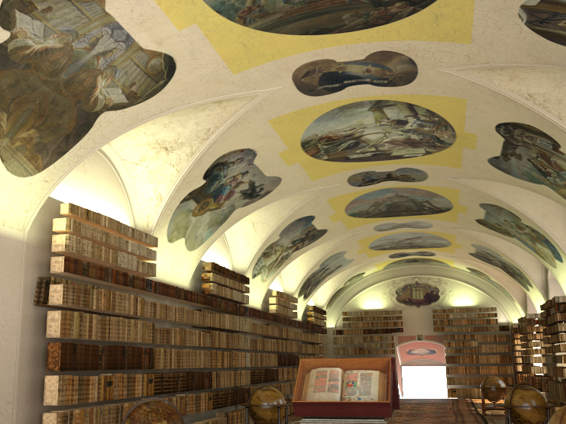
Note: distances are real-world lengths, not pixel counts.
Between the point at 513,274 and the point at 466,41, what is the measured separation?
2184cm

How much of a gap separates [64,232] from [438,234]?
20.7 meters

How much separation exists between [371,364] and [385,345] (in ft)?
98.3

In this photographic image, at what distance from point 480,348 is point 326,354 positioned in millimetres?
8613

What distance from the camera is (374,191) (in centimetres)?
2265

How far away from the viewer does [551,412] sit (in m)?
20.9

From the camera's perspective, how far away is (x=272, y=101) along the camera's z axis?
14179mm

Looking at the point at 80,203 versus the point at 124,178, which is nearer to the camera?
the point at 80,203

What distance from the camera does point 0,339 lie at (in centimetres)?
1065

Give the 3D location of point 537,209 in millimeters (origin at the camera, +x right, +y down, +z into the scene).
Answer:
(7676, -79, 20801)

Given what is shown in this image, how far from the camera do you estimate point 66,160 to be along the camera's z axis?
463 inches

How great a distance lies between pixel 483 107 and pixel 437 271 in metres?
26.0

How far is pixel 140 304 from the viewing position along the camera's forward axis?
47.6 ft

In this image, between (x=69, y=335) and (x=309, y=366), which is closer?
(x=309, y=366)

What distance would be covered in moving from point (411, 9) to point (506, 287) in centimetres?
2794

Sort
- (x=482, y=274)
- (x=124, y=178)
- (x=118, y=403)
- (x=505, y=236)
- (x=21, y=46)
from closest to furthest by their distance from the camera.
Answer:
1. (x=21, y=46)
2. (x=118, y=403)
3. (x=124, y=178)
4. (x=505, y=236)
5. (x=482, y=274)

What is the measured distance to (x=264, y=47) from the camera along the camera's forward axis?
1195 cm

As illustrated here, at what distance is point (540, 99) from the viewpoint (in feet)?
43.2

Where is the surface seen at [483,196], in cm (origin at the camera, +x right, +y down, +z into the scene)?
(622, -49, 2137)

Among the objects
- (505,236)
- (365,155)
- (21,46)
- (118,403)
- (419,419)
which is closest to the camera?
(21,46)

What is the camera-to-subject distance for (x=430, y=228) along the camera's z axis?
28.7 metres

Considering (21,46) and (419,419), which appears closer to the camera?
(21,46)

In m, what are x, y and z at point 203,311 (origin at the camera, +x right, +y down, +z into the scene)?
(-2.29, 2.88, 19.44)
